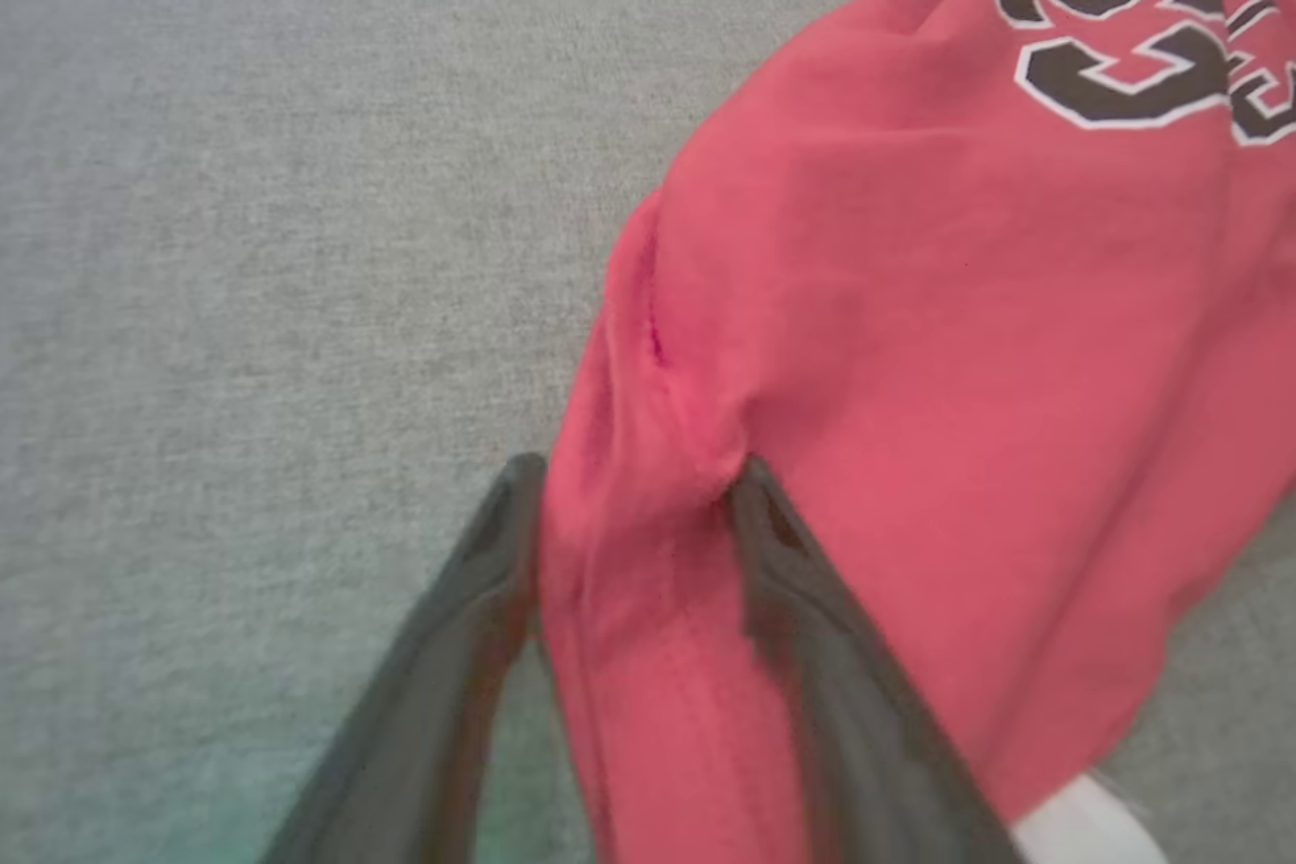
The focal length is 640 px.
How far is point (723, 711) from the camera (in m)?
0.087
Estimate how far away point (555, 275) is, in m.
0.122
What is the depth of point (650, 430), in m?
0.098
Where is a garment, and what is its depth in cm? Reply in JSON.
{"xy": [1046, 257], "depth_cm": 11.7}
